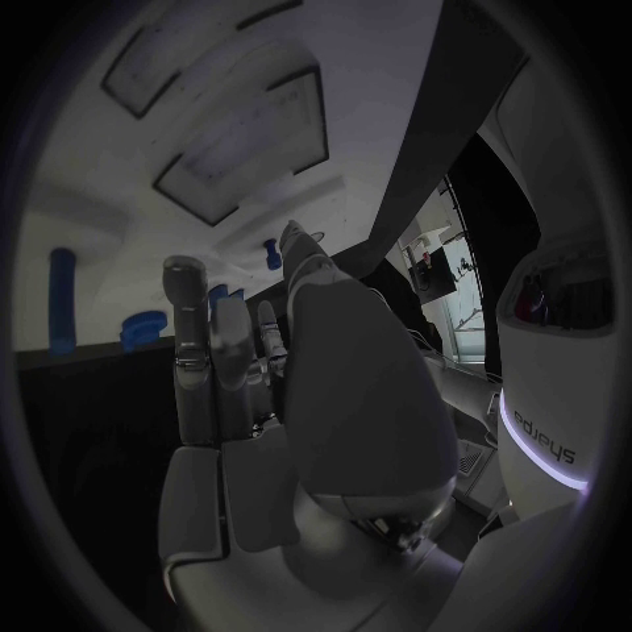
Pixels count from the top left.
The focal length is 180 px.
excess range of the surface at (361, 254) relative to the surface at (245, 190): 0.28 m
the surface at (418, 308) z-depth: 1.36 m
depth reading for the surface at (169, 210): 0.07 m
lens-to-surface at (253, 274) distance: 0.20 m
